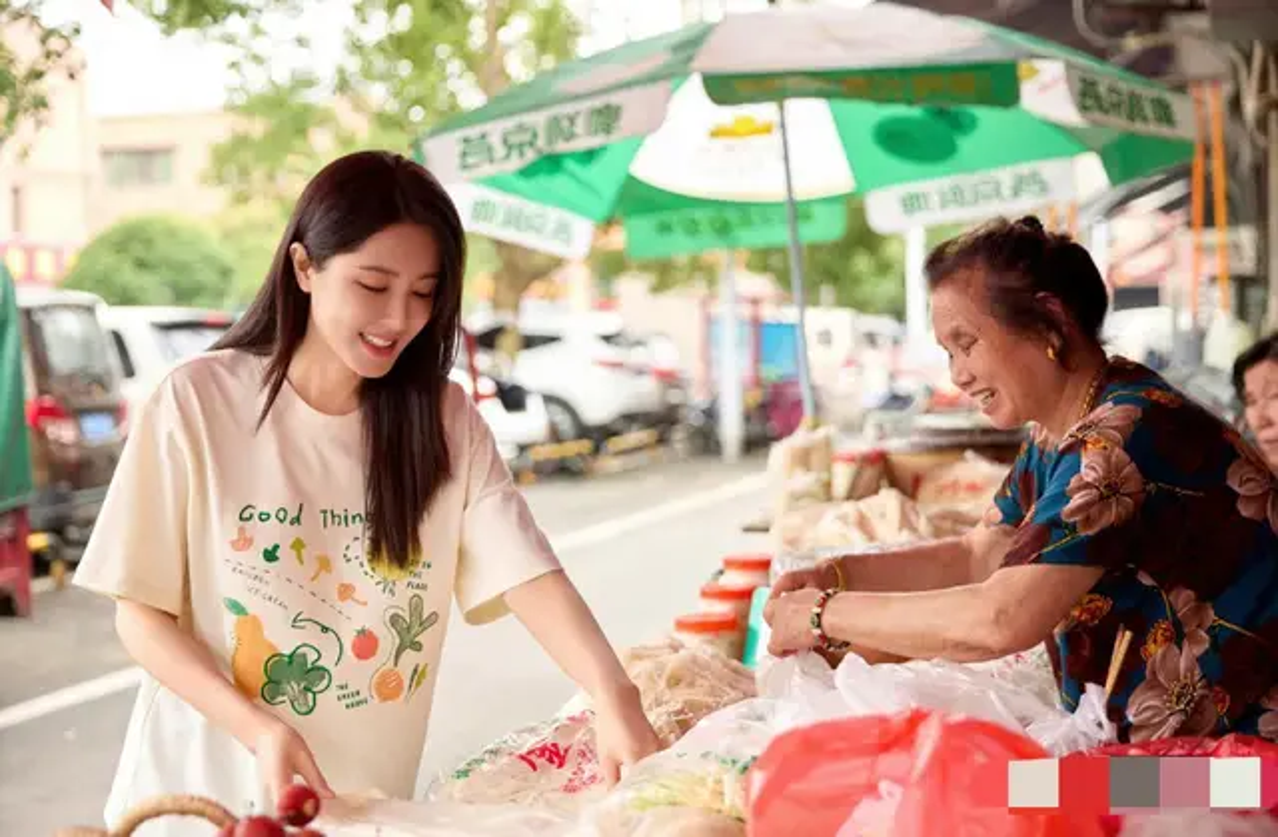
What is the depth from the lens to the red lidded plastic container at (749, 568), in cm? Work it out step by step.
Opposite edges: (721, 563), (770, 570)
True size parallel to the image plane: about 13.0 cm
Apparent size = sqrt((770 - 721)^2 + (570 - 563)^2) = 49 px
Focal length: about 1570 px
Distance from the camera = focal length * true size / apparent size = 1570 * 13.0 / 49 = 416.5 cm
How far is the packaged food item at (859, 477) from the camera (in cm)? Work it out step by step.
Opposite edges: (831, 478), (887, 478)
True size parallel to the image plane: about 20.0 cm
Apparent size = 887 - 831 = 56 px
Distance from the camera = focal length * true size / apparent size = 1570 * 20.0 / 56 = 560.7 cm
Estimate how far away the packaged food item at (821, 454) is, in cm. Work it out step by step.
Opposite edges: (823, 426), (820, 473)
True size parallel to the image plane: about 17.5 cm
Apparent size = sqrt((823 - 820)^2 + (473 - 426)^2) = 47 px
Distance from the camera = focal length * true size / apparent size = 1570 * 17.5 / 47 = 584.6 cm
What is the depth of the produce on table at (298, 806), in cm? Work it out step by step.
Opposite edges: (298, 783), (298, 828)
True size parallel to the image plane: about 4.1 cm
Apparent size = 828 - 783 = 45 px
Distance from the camera = focal length * true size / apparent size = 1570 * 4.1 / 45 = 143.0 cm
